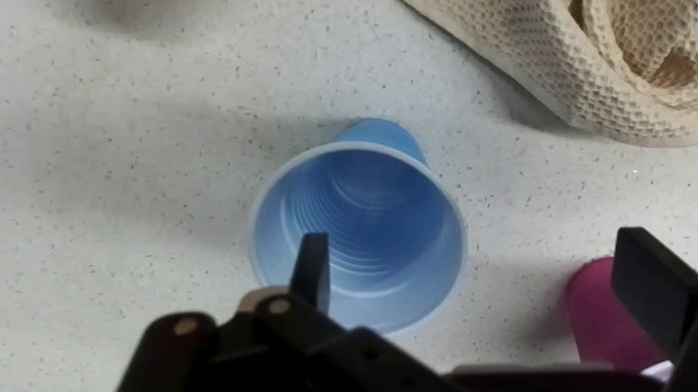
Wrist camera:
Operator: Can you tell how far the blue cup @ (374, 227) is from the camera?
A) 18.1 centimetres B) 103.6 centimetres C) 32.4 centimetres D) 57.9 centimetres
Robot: C
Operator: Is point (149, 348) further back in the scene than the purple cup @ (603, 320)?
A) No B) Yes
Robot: A
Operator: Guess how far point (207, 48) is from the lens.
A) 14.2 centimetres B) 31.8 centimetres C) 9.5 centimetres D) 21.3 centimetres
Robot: B
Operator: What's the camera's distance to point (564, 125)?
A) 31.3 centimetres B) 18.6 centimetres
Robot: A
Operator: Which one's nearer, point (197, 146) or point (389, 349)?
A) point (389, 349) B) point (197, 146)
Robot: A
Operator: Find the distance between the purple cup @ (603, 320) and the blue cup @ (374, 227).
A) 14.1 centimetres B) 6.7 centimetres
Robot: A
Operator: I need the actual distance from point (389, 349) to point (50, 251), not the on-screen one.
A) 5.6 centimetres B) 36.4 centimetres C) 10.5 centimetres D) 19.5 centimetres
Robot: B
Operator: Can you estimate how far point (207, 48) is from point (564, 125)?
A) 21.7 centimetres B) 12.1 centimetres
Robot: A
